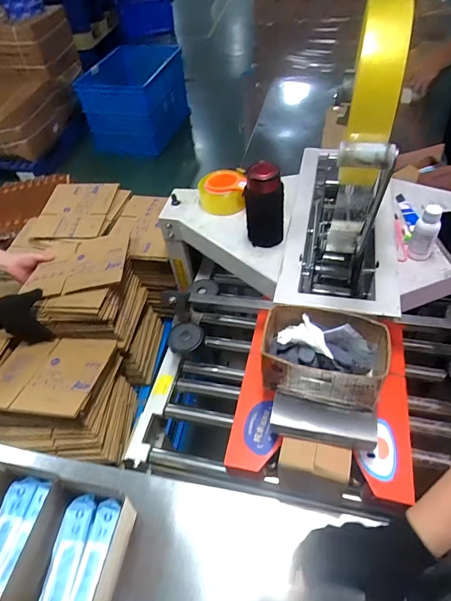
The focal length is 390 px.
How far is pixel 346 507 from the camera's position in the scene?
687 mm

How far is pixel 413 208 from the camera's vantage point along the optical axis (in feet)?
2.960

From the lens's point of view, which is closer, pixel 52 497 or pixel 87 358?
pixel 52 497

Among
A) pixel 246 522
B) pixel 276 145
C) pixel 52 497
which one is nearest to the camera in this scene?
pixel 52 497

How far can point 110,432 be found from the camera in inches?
36.45

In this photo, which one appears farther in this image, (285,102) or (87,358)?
(285,102)

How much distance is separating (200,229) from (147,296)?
39.9 centimetres

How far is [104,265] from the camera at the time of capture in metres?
1.030

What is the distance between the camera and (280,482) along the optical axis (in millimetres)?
709

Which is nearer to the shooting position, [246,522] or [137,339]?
[246,522]

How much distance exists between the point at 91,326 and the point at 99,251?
0.232m

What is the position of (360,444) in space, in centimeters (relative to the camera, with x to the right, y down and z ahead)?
(21.6, 23.1, 61.6)

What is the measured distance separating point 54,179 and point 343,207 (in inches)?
68.98

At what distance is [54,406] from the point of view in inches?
31.85

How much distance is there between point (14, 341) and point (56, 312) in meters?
0.140

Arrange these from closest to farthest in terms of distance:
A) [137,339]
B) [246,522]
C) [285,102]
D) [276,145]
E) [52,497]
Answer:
[52,497] → [246,522] → [137,339] → [276,145] → [285,102]

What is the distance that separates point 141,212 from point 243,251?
536mm

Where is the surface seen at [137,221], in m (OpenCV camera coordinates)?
(-0.275, -0.248, 1.201)

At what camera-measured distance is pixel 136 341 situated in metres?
1.077

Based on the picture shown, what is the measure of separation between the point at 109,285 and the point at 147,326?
0.745 ft

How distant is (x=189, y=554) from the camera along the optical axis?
0.638m

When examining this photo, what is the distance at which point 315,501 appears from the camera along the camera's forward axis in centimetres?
69.9

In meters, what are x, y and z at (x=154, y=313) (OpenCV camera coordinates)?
(-0.229, 0.042, 1.240)
